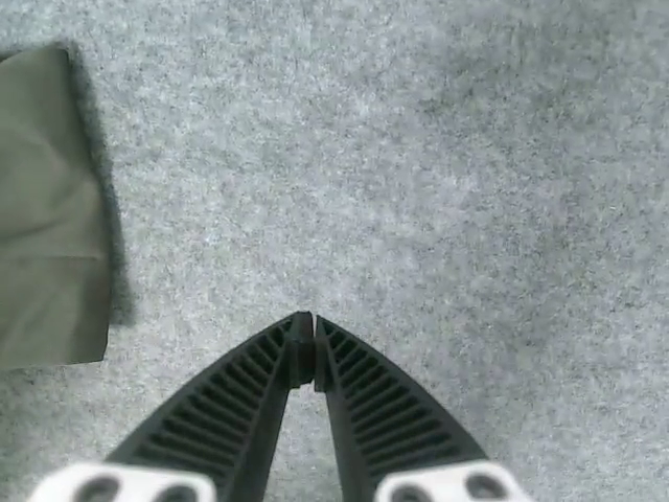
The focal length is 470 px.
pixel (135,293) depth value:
0.252 m
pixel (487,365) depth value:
0.259 m
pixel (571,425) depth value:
0.267 m
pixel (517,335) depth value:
0.255 m
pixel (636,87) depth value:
0.224 m
